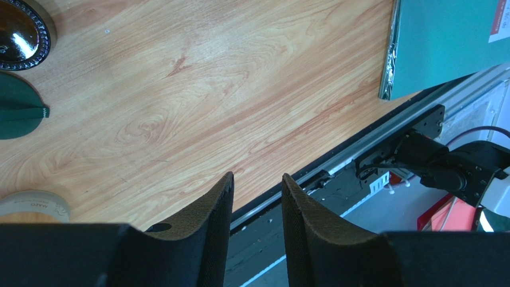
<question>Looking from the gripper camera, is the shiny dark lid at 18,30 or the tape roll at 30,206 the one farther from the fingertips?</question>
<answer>the tape roll</answer>
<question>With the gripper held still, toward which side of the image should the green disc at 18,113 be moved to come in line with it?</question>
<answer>right</answer>
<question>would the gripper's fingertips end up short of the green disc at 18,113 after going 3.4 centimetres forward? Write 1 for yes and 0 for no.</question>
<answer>1</answer>
